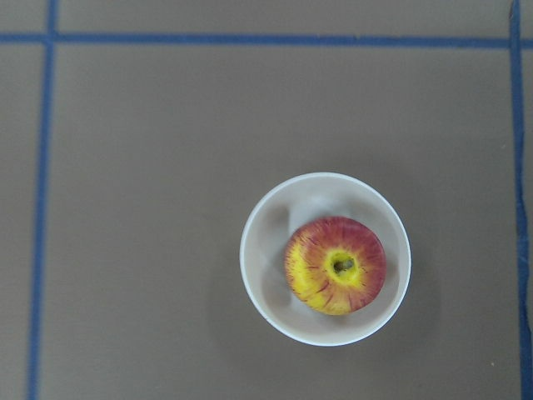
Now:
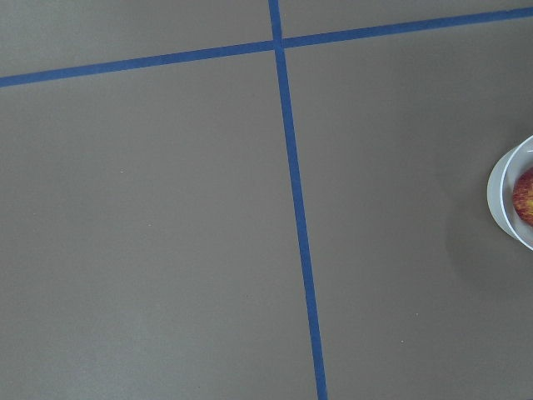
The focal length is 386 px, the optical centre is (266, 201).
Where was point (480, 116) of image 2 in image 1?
[259, 143]
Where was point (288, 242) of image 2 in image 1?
out of view
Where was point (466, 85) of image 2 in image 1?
[247, 98]
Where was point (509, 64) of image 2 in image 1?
[311, 80]
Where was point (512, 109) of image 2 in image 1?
[305, 141]
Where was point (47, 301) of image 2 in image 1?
out of view
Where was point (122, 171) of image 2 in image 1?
out of view
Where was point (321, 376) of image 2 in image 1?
out of view
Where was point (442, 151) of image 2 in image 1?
[198, 182]
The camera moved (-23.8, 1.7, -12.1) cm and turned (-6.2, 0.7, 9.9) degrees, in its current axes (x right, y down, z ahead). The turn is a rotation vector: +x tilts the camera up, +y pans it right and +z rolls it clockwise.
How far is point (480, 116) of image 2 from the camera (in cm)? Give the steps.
In image 1: (259, 143)
Lens distortion: small
Without the rotation = (259, 143) rotated by (6.2, -0.7, -9.9) degrees = (240, 102)
Shift in x = 240 − 480 = -240 px
Pixels from centre = 240 − 266 = -26 px
Depth = (focal length × move right − pixels from centre × move ahead) ÷ shift = (386 × (-23.8) − (-26) × (-12.1)) ÷ (-240) = (-9186.8 − 314.6) ÷ (-240) = -9501.4 ÷ (-240) = 39.6 cm
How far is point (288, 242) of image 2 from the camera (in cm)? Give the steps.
In image 1: out of view, so can't triangulate
Estimated depth ≈ 40.3 cm
